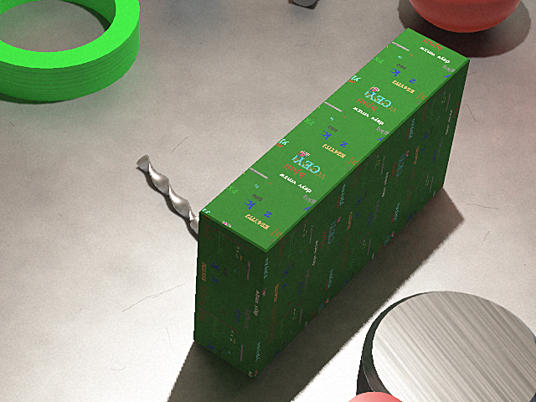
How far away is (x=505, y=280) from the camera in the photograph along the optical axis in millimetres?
760

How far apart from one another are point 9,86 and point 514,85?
0.287 metres

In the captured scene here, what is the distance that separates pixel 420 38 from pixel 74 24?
0.756ft

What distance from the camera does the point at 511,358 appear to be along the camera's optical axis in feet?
2.233

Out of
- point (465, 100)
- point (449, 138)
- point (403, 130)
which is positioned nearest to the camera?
point (403, 130)

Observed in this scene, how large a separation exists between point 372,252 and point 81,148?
16.9 centimetres

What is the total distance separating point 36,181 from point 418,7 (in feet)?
0.813

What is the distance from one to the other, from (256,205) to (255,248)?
24 mm

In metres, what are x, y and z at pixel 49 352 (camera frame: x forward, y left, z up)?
(0.710, 0.103, -0.071)

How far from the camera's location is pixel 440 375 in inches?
26.41

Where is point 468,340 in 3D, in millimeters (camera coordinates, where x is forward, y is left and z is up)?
(686, -92, -64)

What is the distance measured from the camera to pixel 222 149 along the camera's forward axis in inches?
31.99

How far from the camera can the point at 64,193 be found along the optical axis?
30.79 inches

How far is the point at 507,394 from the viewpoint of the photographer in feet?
2.185

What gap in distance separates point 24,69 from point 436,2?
0.775ft

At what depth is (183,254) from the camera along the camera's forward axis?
2.488 ft

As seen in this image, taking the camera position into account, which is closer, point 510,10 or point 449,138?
point 449,138

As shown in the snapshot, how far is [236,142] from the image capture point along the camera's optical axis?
81.7 cm

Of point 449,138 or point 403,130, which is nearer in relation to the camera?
point 403,130

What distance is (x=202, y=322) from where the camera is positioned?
2.314 ft

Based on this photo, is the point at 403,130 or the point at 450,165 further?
the point at 450,165

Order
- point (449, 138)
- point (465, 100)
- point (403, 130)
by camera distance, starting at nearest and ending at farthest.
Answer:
point (403, 130), point (449, 138), point (465, 100)

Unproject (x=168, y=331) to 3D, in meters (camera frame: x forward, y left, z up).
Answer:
(0.723, 0.048, -0.063)
